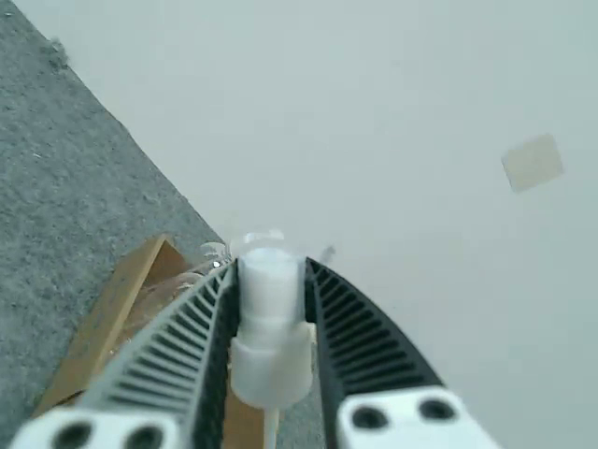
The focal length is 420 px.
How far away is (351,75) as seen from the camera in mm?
521

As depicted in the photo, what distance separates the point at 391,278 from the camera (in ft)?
2.06

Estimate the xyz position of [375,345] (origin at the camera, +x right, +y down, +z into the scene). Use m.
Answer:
(0.018, 0.026, 0.095)

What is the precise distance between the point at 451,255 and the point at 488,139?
16.6 cm

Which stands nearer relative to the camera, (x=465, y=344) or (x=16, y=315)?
(x=16, y=315)

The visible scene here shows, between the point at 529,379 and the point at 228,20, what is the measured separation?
0.68m

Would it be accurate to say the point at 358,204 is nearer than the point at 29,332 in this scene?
No

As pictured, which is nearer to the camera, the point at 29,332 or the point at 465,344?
the point at 29,332

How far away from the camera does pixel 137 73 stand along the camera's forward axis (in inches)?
20.70

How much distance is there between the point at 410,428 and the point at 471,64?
537mm

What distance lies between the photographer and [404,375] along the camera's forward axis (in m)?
0.09

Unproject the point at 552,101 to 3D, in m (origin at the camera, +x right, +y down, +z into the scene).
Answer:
(0.323, -0.161, 0.533)

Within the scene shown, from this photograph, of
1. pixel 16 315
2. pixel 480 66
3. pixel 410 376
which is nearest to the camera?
pixel 410 376

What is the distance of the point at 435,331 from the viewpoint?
659mm

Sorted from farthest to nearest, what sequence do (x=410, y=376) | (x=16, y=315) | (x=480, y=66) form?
(x=480, y=66) → (x=16, y=315) → (x=410, y=376)

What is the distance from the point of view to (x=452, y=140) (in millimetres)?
543

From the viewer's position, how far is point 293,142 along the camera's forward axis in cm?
55.6

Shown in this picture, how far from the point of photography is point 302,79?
0.53 metres

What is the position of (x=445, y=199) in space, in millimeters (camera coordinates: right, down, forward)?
(203, -40, 572)

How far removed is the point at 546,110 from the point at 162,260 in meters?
0.50

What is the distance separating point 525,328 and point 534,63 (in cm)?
37.7

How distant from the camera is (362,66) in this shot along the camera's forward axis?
0.52 m

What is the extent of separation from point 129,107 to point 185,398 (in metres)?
0.52
